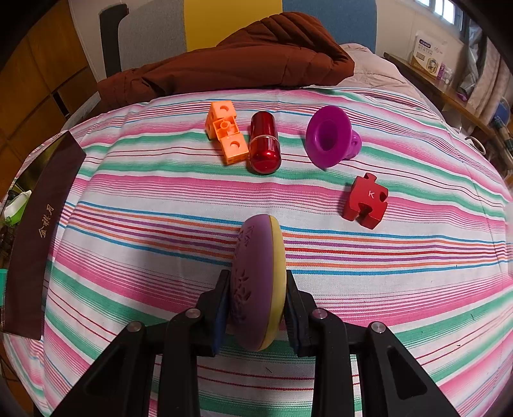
Q: which is wider irl, the purple cup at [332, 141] or the orange block at [236, 151]?
A: the purple cup
Q: Is the red capsule-shaped cylinder over 2 in across?
A: no
Q: The purple cup is fixed in place; which horizontal direction should the orange block at [236, 151] be shifted to reach it?
A: right
